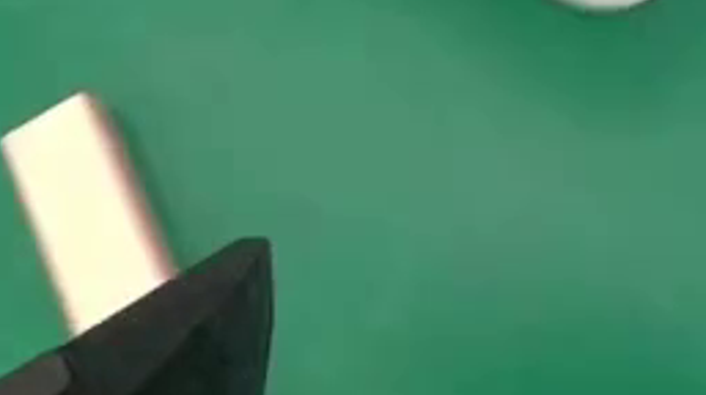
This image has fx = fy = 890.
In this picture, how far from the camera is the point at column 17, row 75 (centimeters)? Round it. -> 30
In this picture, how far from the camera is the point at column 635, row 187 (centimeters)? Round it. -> 24
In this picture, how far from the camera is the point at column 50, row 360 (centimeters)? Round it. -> 7
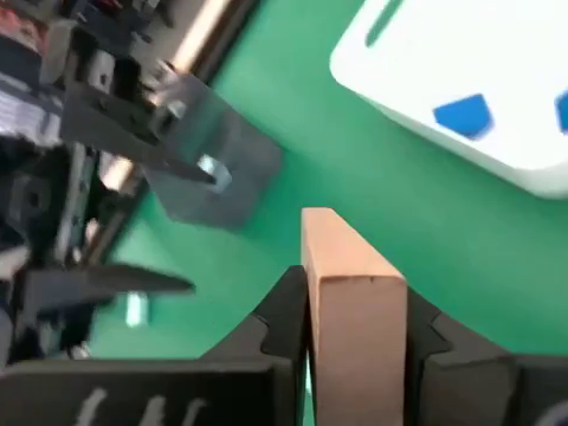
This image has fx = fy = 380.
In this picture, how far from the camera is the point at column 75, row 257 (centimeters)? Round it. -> 22
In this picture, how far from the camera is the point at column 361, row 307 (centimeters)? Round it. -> 6
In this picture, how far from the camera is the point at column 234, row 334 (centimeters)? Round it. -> 7
